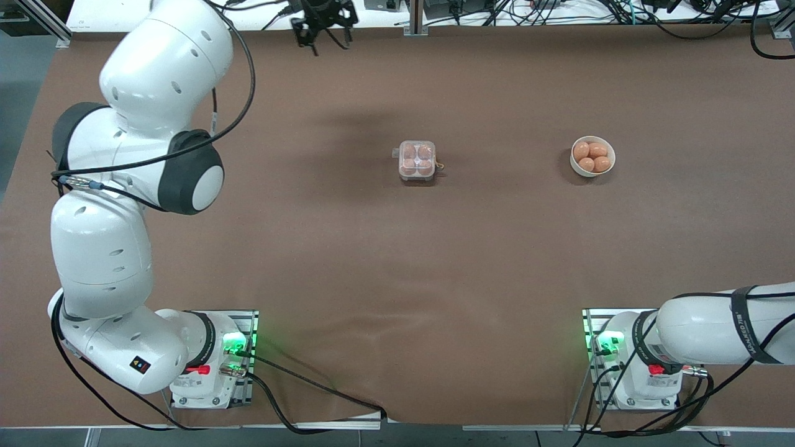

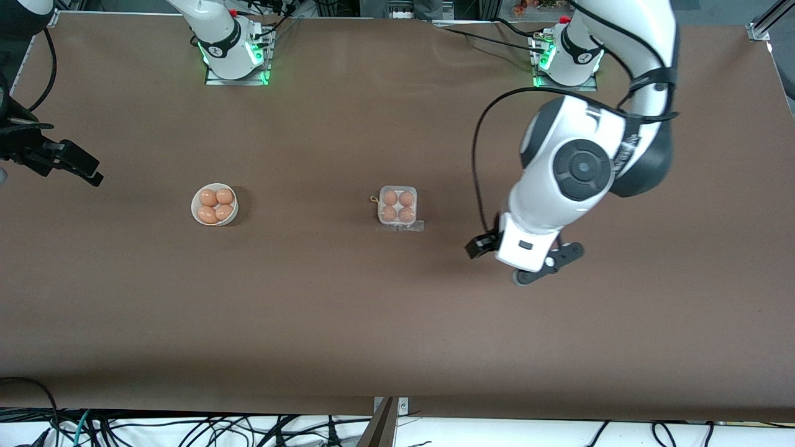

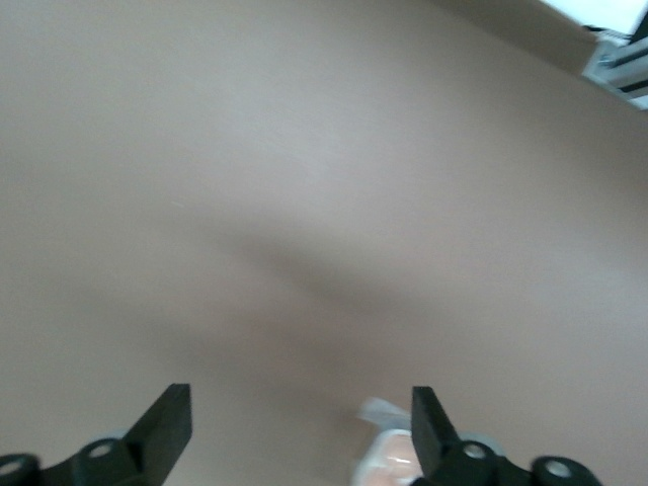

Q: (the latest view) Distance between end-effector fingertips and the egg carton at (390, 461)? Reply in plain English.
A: 32.6 cm from the fingertips.
